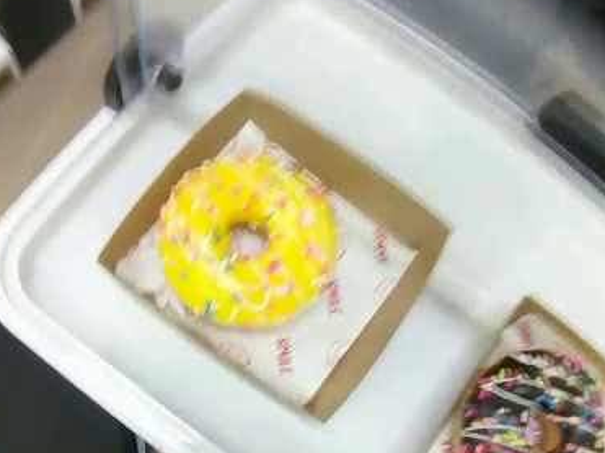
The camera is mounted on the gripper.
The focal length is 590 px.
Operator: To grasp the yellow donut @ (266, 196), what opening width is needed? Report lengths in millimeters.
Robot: I'd put it at 92mm.
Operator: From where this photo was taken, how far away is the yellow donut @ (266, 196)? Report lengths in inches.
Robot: The depth is 11.8in.
